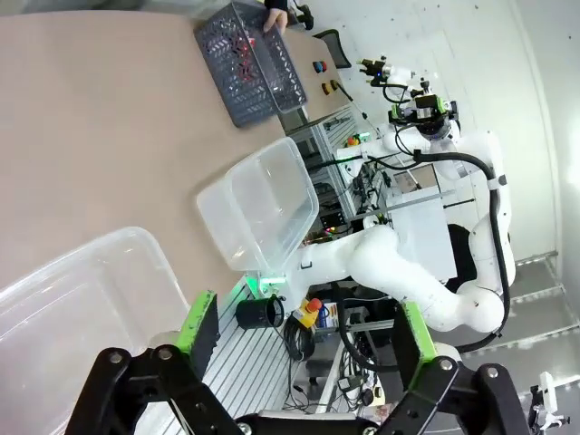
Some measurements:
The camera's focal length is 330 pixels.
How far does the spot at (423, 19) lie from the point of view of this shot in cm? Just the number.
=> 246.8
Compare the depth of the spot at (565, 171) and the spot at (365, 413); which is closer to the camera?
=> spot at (365, 413)
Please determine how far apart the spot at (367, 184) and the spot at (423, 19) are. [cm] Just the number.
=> 182.5
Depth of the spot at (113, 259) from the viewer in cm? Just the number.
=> 41.8
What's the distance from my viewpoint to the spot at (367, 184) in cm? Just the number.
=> 211.8
